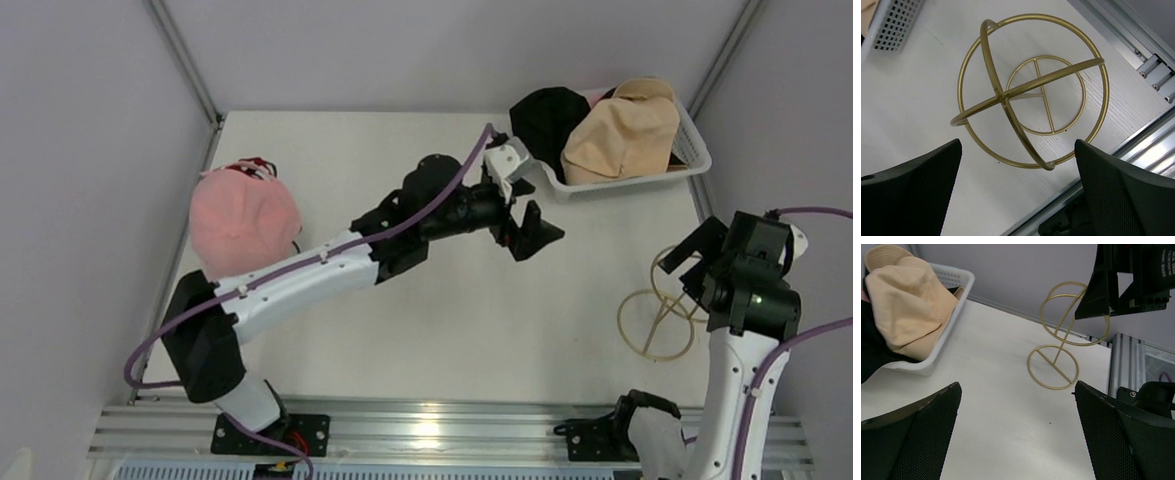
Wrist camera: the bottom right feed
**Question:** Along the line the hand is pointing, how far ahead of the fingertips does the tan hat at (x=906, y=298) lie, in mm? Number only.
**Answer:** 272

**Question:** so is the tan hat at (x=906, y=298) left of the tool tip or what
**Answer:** yes

